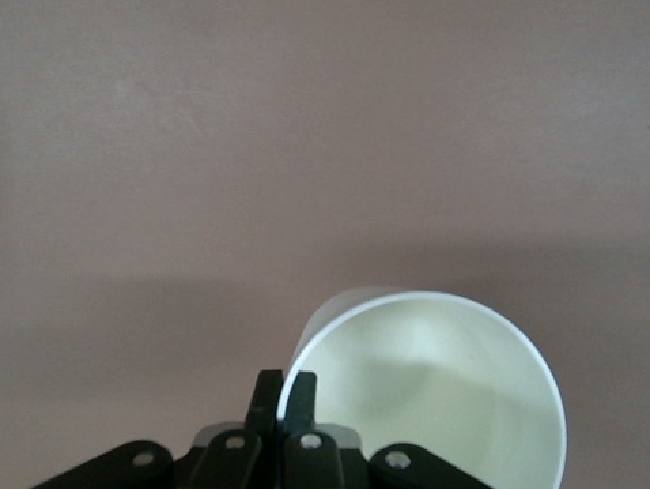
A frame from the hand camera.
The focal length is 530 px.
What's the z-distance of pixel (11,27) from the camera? 31.8 centimeters
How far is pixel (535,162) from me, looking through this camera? 34.1 centimeters
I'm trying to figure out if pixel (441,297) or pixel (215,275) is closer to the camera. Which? pixel (441,297)
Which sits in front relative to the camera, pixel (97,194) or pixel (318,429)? pixel (318,429)
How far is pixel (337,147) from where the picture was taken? 33.5 centimeters
